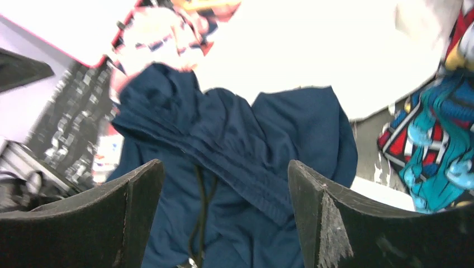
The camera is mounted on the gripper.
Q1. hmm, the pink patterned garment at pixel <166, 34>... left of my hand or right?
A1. left

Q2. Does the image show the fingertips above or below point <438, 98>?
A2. below

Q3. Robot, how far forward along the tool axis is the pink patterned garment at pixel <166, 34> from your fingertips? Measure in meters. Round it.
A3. 0.36m

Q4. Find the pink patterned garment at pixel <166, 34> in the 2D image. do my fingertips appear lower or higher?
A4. lower

